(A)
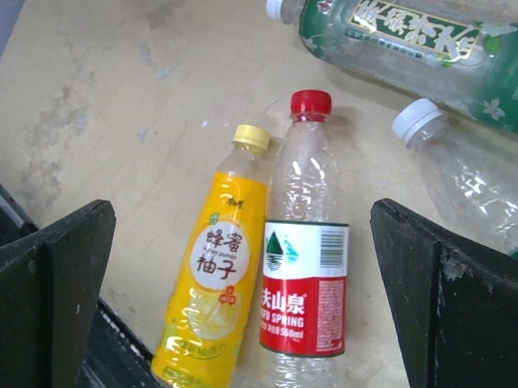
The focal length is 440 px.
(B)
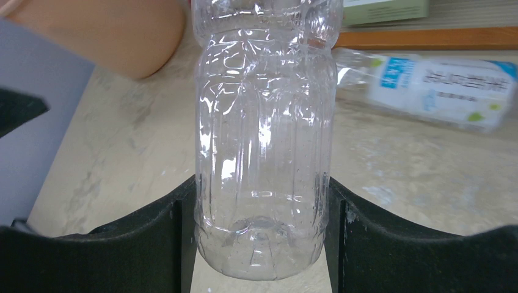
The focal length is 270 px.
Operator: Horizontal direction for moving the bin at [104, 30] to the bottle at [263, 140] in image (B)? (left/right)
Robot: Right.
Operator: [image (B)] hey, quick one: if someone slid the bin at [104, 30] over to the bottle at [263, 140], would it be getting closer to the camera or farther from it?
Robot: Closer.
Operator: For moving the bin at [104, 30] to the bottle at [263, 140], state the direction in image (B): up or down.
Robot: Down.
